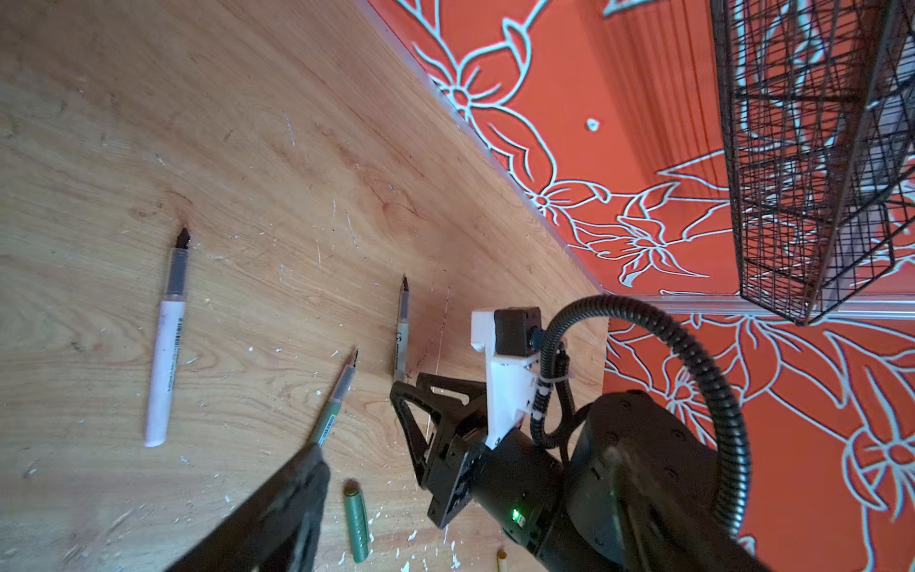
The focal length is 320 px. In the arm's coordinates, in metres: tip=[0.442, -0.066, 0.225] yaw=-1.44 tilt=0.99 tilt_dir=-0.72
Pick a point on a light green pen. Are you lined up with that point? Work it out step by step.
Light green pen: at (329, 415)
Going straight down, the gripper lands at: (241, 376)
Gap right in the image ≈ 0.062 m
Gap up in the image ≈ -0.036 m
Image right, in the arm's axes = (cos(yaw), sin(yaw)) = (cos(-1.44), sin(-1.44)) = (0.130, -0.991)
Image up, in the arm's axes = (-sin(yaw), cos(yaw)) = (0.991, 0.130)
Move = gap right × image right + gap up × image up = 0.062 × (0.130, -0.991) + (-0.036) × (0.991, 0.130) = (-0.028, -0.066) m
Goal = tip + move = (0.442, -0.066) + (-0.028, -0.066) = (0.414, -0.132) m
Distance to move = √((-0.028)² + (-0.066)²) = 0.072 m
Lined up (within 0.02 m)? 0.072 ≥ 0.02, so no
